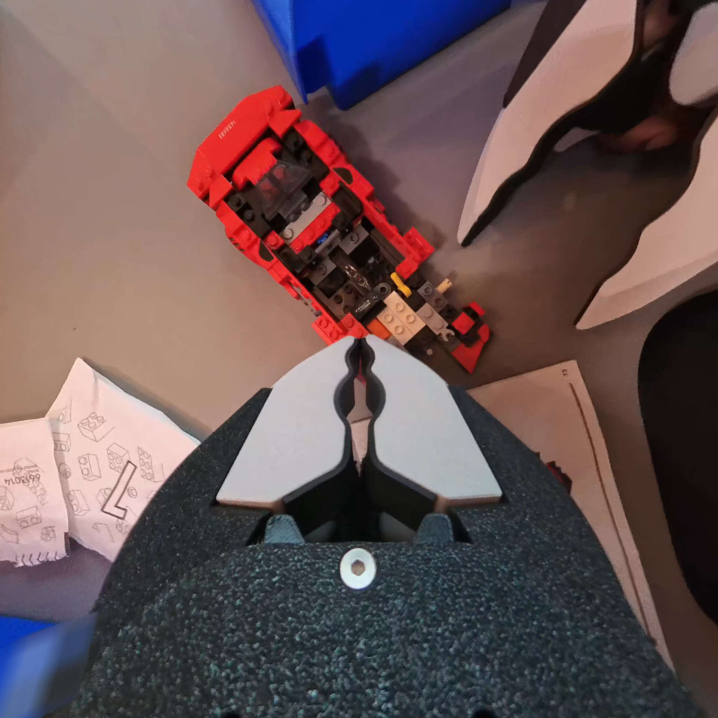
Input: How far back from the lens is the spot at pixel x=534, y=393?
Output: Depth: 16.3 cm.
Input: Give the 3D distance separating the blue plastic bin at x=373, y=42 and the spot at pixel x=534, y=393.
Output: 18.6 cm or so.
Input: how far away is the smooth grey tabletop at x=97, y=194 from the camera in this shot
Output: Around 18.4 cm.
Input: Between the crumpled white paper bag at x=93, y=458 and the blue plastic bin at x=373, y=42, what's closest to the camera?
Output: The blue plastic bin is the nearer one.
